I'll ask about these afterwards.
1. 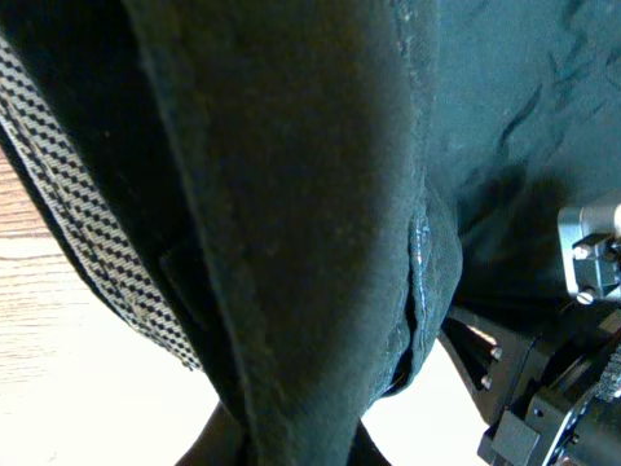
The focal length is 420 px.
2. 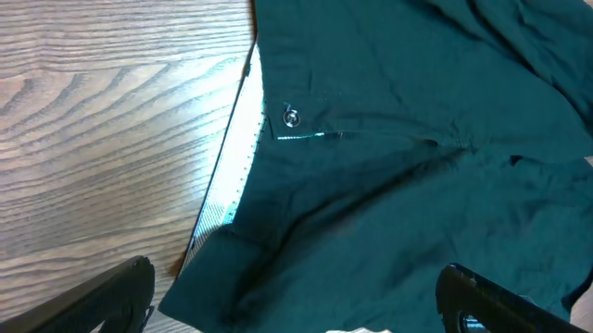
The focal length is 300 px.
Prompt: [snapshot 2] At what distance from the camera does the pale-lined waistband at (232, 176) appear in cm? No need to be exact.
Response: 26cm

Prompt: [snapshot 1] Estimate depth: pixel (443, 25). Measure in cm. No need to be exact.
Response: 22cm

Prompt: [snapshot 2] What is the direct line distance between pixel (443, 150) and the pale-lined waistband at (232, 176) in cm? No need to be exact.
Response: 22cm

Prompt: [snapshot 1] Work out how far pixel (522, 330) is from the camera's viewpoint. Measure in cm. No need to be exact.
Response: 21cm

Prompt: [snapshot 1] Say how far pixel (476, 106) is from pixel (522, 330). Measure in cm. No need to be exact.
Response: 13cm

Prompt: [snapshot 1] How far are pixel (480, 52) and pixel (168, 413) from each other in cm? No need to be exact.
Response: 29cm

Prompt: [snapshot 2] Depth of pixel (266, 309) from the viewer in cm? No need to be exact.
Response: 25cm

